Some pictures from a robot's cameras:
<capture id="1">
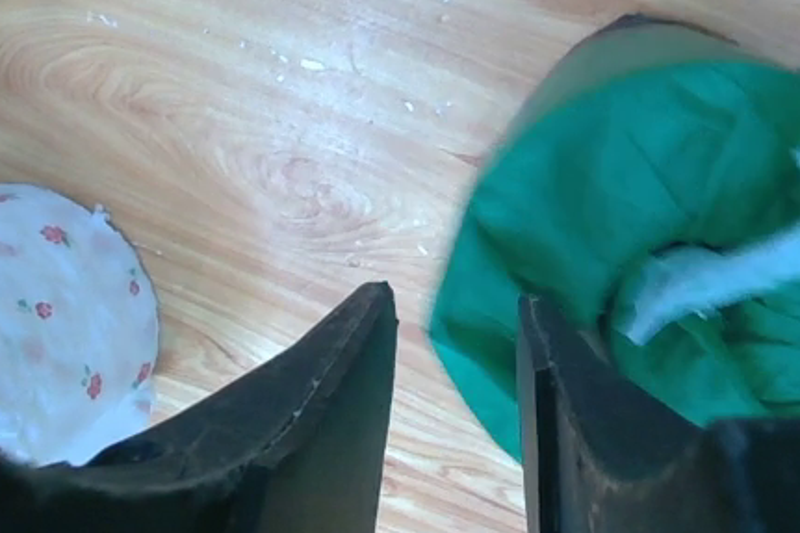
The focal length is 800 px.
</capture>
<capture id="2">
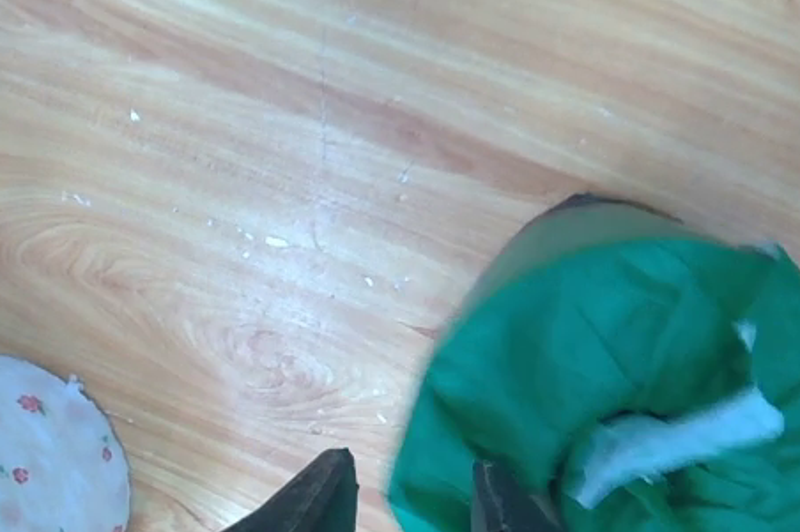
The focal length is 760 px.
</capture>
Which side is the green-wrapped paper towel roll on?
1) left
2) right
2)

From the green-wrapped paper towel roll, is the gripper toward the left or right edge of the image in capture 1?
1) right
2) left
2)

